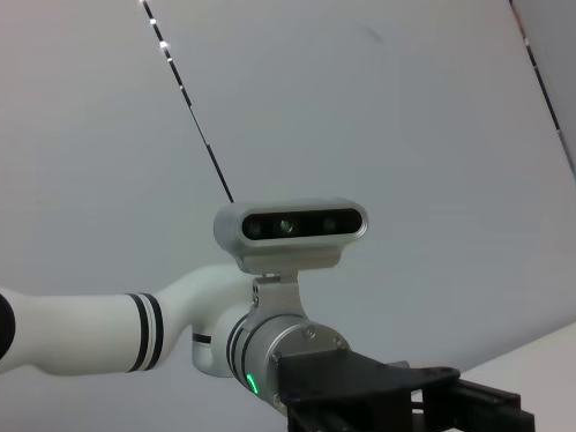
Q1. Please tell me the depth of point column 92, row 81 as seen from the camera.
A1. 764 mm

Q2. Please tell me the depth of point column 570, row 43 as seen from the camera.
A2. 738 mm

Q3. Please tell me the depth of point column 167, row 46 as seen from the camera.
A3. 771 mm

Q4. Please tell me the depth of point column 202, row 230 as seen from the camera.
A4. 803 mm

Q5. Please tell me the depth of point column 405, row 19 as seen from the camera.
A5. 797 mm

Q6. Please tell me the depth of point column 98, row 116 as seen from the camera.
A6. 770 mm

